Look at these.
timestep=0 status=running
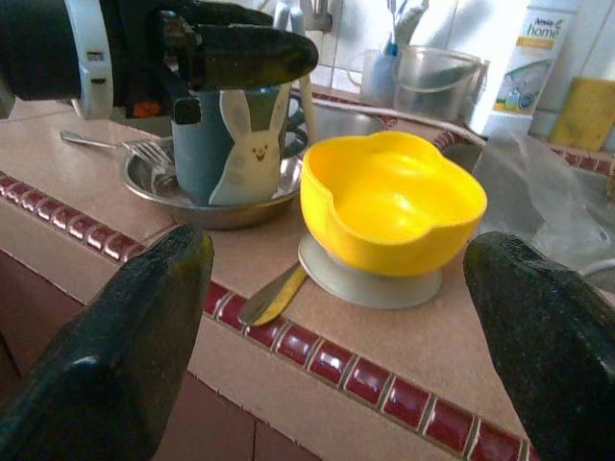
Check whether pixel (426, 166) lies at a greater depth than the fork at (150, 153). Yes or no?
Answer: No.
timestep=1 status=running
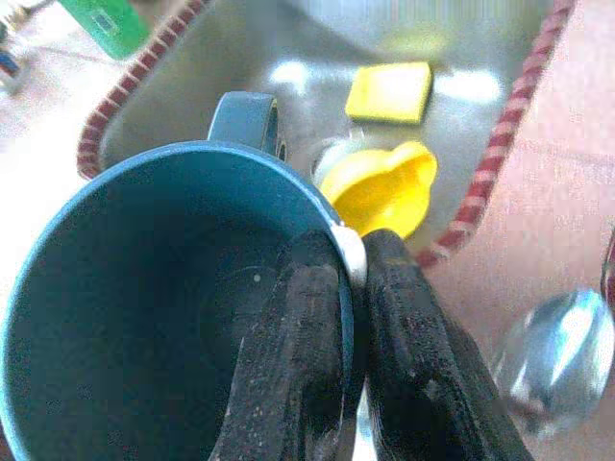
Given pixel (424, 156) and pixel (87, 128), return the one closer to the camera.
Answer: Pixel (424, 156).
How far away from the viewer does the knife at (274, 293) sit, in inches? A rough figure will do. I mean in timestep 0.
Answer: Around 9 inches.
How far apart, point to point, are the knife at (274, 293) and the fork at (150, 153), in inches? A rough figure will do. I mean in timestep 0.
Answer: Around 7 inches.
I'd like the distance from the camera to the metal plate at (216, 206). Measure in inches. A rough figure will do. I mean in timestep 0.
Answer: Around 11 inches.
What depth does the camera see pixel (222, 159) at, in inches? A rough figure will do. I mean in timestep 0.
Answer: Around 10 inches.
